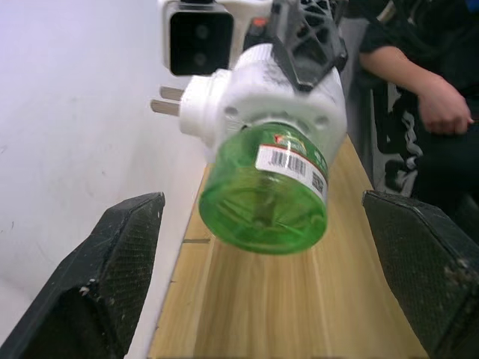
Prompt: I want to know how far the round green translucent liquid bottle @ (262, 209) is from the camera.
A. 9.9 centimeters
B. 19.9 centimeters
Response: A

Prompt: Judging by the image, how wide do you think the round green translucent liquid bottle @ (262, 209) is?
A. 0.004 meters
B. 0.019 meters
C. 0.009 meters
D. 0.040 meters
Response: D

